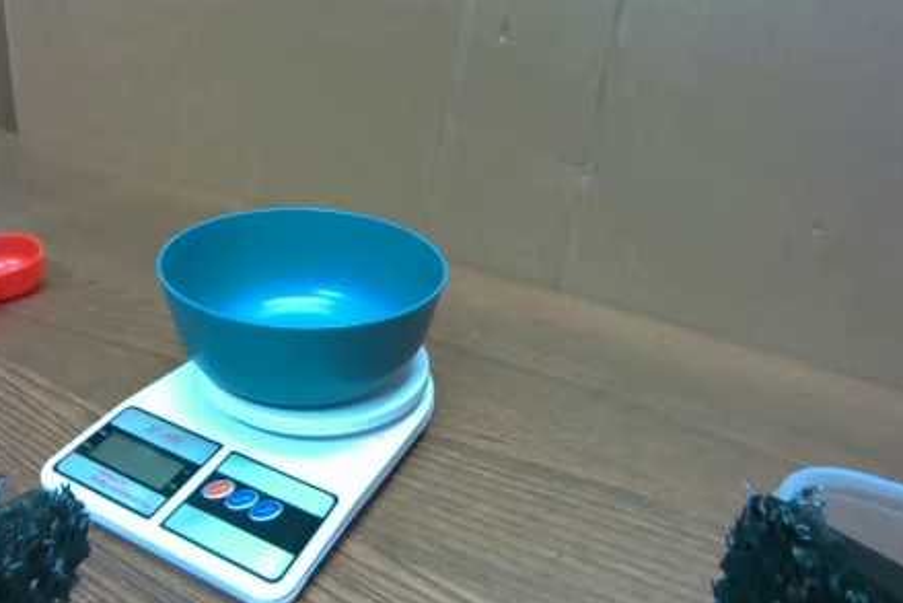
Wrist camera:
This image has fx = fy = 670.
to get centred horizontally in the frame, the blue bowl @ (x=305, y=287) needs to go right.
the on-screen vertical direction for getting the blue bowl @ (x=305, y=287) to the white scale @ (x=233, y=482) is down
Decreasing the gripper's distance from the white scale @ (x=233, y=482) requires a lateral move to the left.
